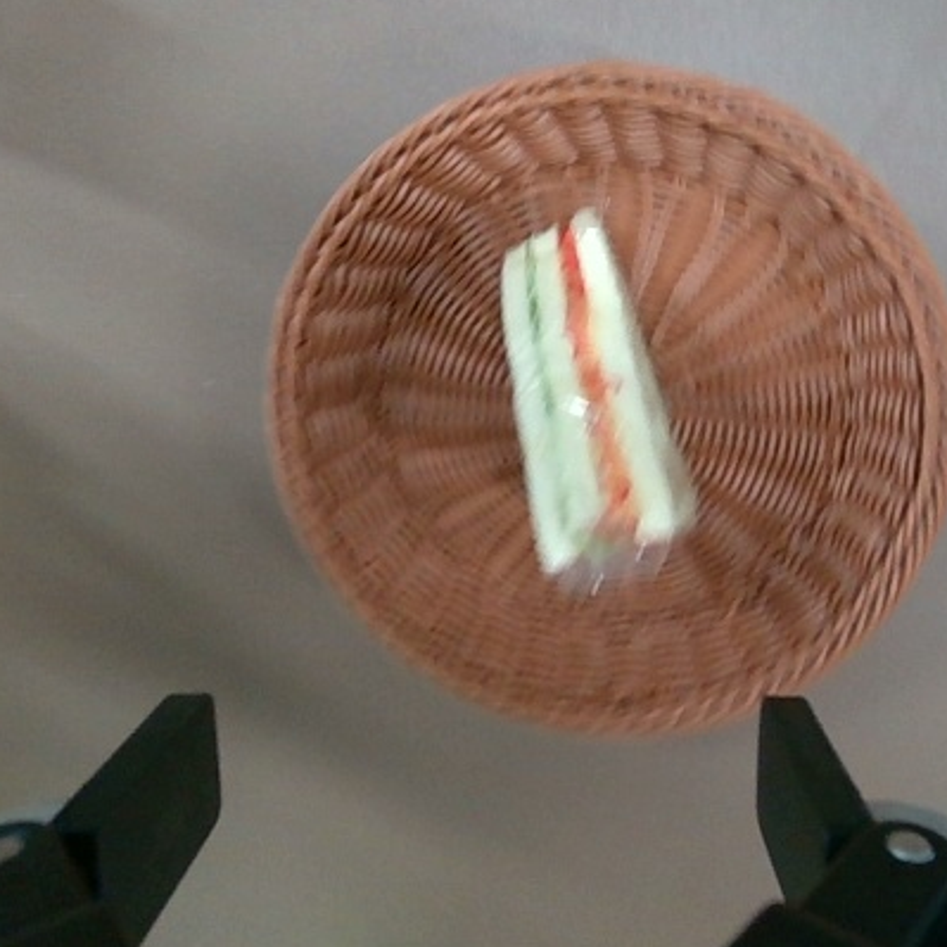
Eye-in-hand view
the sandwich @ (587, 404) depth from viewpoint: 0.346 meters
left or right from the jaws to the sandwich @ (587, 404): right
jaw tip to the basket @ (843, 547) distance: 0.287 meters
Image vertical correction to aim the jaws at the sandwich @ (587, 404): up
